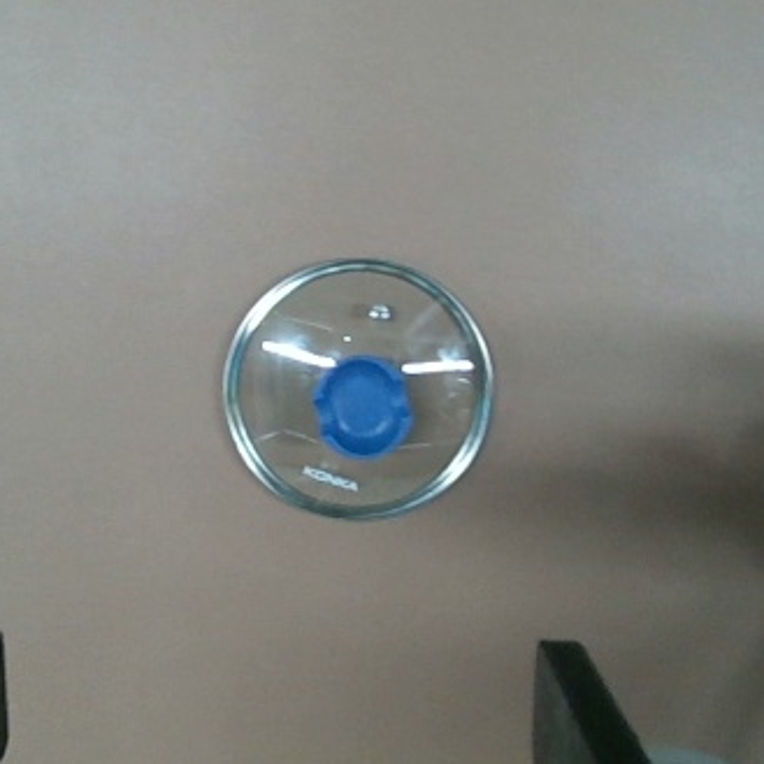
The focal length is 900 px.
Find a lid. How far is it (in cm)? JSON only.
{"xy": [358, 382], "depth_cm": 52.8}
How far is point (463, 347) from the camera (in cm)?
58.9
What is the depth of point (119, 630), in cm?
60.7
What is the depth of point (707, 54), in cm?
57.1
